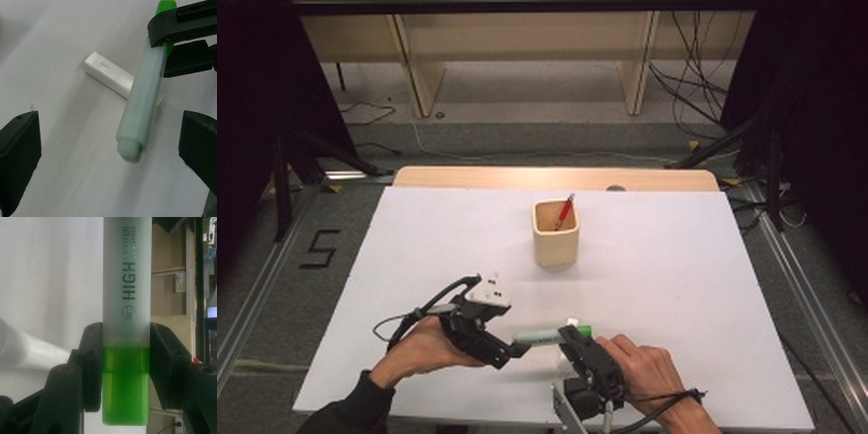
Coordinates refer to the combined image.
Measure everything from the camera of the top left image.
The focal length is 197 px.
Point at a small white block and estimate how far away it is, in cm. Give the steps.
Pixel: (108, 75)
Endpoints: (103, 83), (115, 65)
Size in the image = √((115 − 103)² + (83 − 65)²) = 22 px
Real size ≈ 2.3 cm
Depth = focal length × real size / size in the image = 197 × 2.3 / 22 = 20.6 cm
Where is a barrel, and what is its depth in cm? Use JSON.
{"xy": [140, 99], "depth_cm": 11.0}
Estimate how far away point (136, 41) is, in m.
0.25
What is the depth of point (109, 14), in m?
0.27
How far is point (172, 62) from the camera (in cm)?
14.2
